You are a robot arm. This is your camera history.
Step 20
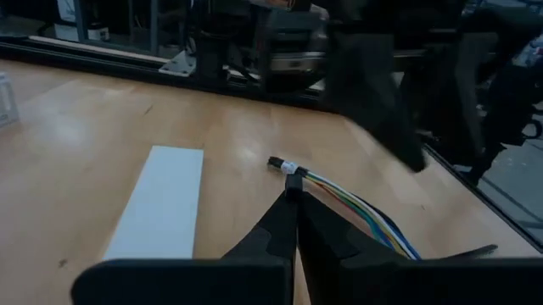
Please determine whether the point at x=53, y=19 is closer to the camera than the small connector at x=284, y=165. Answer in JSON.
{"result": false}
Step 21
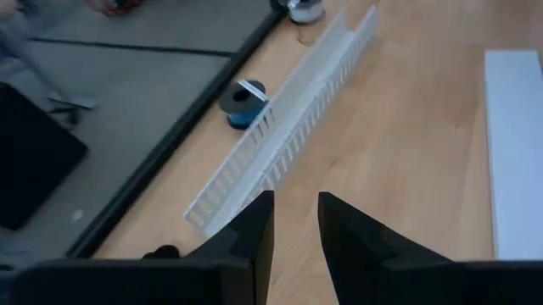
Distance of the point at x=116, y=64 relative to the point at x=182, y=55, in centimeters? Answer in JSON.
{"result_cm": 71}
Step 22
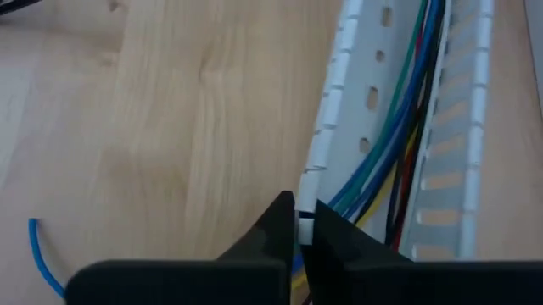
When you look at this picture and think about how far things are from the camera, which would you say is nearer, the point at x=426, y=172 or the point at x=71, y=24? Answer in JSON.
{"result": "point at x=426, y=172"}
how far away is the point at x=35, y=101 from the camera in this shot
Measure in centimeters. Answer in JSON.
{"result_cm": 14}
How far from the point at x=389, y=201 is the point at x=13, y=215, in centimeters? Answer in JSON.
{"result_cm": 17}
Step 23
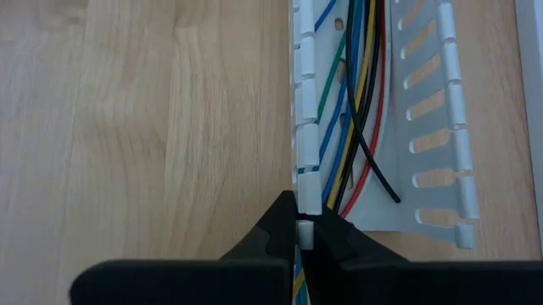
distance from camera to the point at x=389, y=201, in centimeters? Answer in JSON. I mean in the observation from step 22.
{"result_cm": 12}
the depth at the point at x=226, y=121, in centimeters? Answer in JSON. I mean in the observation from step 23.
{"result_cm": 13}
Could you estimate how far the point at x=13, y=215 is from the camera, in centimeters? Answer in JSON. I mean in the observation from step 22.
{"result_cm": 13}
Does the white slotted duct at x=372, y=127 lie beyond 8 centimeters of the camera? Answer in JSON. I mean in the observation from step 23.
{"result": true}
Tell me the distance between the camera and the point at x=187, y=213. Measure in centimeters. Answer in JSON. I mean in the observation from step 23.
{"result_cm": 12}
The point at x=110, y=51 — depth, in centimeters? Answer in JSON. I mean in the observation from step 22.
{"result_cm": 15}
